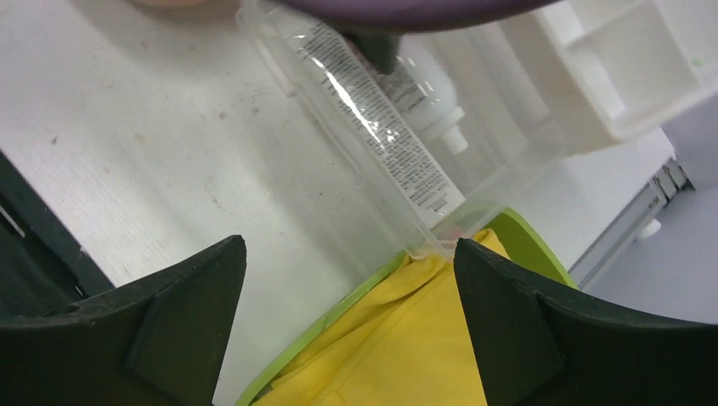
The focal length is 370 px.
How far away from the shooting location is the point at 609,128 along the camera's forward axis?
0.221 m

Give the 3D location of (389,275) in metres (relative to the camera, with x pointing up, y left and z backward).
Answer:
(-0.065, -0.029, -0.328)

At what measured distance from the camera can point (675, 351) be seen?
0.048m

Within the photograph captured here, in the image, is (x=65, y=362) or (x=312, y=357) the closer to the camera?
(x=65, y=362)

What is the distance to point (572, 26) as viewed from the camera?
0.775ft

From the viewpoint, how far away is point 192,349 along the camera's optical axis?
0.101m

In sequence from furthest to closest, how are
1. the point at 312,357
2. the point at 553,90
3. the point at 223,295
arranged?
the point at 312,357
the point at 553,90
the point at 223,295

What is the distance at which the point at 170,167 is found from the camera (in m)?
0.363

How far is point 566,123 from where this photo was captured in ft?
0.790

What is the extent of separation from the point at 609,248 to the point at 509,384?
53.8 centimetres

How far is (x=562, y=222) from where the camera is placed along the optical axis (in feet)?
1.594

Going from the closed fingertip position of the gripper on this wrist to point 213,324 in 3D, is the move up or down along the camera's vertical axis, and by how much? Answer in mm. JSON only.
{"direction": "down", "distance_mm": 21}

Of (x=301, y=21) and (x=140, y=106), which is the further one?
(x=140, y=106)

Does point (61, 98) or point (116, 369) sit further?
point (61, 98)

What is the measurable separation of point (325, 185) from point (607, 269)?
1.417 ft

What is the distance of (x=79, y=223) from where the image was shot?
0.335 meters

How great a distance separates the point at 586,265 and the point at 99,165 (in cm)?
60.1

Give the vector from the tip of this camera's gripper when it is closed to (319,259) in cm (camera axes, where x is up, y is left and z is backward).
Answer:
(-4.2, 3.6, -24.3)

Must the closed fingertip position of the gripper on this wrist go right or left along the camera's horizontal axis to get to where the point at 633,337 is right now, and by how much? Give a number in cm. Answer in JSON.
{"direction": "right", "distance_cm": 4.5}

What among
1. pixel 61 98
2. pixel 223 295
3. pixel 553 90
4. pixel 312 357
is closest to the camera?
pixel 223 295

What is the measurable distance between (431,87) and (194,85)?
257mm

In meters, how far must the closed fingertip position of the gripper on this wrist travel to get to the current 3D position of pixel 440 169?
0.125

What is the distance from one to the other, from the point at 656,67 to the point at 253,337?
1.278 feet

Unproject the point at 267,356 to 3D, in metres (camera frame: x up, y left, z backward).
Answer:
(-0.154, 0.089, -0.367)

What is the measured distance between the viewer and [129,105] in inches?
14.14

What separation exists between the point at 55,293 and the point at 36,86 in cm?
19.2

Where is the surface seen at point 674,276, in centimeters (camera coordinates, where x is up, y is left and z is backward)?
(-9.5, -40.9, -46.6)
